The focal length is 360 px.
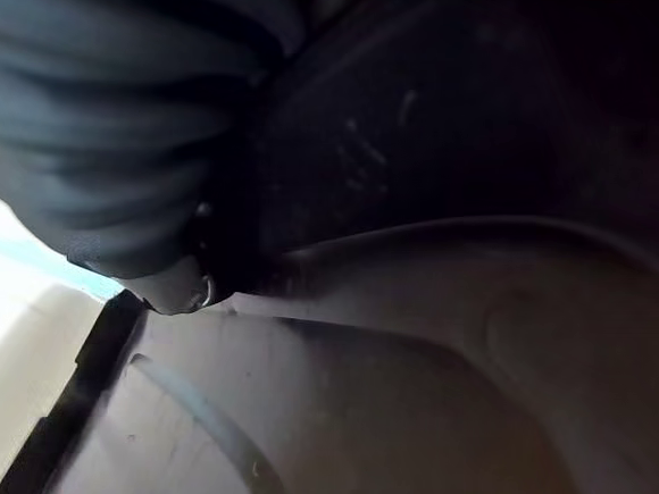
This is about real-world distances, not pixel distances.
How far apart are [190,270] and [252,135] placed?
4.0 cm

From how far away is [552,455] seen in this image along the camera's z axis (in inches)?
2.45

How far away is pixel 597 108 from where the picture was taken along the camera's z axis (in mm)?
76

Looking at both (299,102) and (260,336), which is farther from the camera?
(260,336)

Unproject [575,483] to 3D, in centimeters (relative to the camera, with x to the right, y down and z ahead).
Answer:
(4.3, 4.1, 6.3)

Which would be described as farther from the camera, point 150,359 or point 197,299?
point 150,359

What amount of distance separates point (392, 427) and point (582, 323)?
56mm

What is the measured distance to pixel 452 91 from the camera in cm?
7.4

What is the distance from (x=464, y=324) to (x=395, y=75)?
0.166 feet

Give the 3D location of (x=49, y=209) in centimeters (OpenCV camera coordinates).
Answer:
(-6.2, -0.8, 7.5)

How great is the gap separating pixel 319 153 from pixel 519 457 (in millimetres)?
75

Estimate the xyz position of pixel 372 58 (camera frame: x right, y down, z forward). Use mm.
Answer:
(8, -34, 69)

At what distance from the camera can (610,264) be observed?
0.219 feet

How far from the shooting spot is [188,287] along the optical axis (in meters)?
0.096

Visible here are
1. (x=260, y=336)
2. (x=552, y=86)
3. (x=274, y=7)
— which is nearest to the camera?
(x=274, y=7)

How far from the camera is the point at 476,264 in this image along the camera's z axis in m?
0.077

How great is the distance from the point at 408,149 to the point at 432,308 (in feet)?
0.112

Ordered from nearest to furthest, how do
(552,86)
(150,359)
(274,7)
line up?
(274,7) → (552,86) → (150,359)

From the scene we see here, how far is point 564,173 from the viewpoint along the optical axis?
0.069m

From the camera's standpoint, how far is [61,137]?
62mm

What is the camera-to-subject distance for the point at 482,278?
0.076 m

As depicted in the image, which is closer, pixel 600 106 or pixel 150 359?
pixel 600 106
